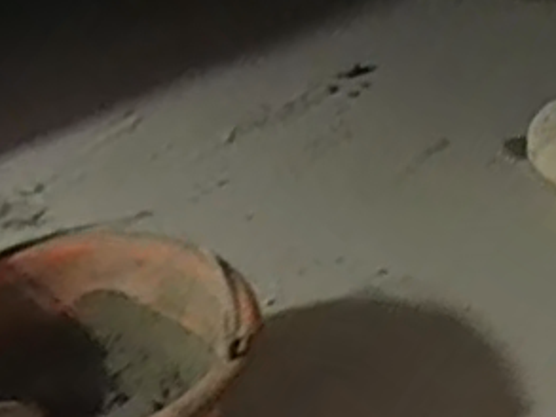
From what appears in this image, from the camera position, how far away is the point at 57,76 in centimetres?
128.3

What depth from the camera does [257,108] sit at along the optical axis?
4.246ft

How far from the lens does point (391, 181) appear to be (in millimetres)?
1252

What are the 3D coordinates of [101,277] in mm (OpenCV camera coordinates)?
(-134, 54, 849)

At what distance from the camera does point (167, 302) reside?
0.829 m

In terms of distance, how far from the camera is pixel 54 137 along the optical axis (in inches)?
51.70

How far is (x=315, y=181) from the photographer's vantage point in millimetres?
1277

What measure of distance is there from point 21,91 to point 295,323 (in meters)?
0.505

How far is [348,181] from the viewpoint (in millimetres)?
1269

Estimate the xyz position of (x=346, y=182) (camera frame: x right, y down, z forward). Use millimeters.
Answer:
(82, -29, 1270)

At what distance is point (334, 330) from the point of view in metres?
0.959

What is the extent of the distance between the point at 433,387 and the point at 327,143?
433mm

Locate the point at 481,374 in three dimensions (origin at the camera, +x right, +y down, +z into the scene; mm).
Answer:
(180, 147, 933)

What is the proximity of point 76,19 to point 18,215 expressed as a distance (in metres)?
0.234

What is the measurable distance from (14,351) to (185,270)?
0.457ft

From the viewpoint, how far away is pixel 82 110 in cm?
130.5
